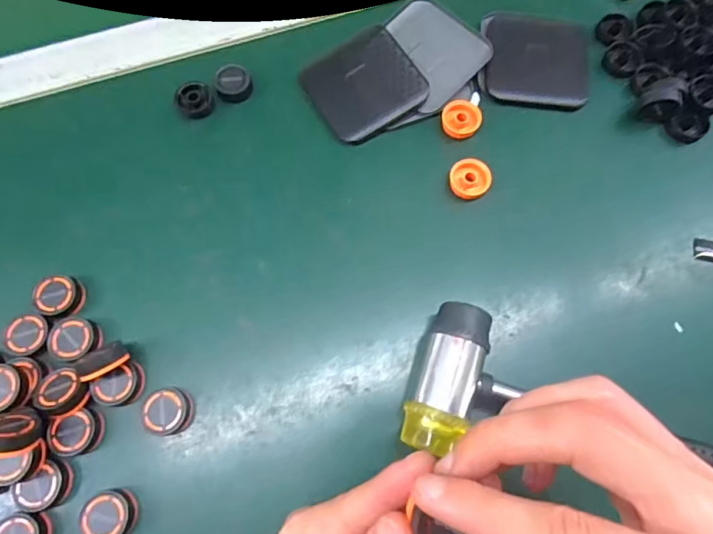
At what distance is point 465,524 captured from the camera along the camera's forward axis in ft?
0.467

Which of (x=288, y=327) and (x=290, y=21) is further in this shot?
(x=290, y=21)

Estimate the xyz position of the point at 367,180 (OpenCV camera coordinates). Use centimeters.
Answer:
(0.7, -5.8, 31.4)

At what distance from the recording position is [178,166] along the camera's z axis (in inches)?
12.27

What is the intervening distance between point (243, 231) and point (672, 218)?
27.9 cm

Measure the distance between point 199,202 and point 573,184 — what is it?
0.249 meters

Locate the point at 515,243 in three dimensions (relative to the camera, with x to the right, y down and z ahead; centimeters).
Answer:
(10.2, -1.5, 30.4)

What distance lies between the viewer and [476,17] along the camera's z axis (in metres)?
0.343

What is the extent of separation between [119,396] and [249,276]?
0.319 feet

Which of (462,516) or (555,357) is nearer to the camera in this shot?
(462,516)

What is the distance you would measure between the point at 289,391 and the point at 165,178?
0.160m

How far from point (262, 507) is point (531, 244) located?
0.733ft

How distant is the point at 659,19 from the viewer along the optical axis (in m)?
0.340

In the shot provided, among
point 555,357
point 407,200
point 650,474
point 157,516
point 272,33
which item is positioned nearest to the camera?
point 650,474

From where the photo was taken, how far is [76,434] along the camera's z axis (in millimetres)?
255

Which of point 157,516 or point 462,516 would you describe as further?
point 157,516

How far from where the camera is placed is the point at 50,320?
27.3 centimetres

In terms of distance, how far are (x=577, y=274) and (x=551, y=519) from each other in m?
0.194

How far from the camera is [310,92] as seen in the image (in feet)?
1.078

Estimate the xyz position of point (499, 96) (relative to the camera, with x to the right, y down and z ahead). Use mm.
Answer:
(100, -119, 331)

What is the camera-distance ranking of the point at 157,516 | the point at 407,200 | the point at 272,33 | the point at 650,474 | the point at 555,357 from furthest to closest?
the point at 272,33 → the point at 407,200 → the point at 555,357 → the point at 157,516 → the point at 650,474

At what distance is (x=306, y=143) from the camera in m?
0.319

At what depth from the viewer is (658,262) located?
0.980ft
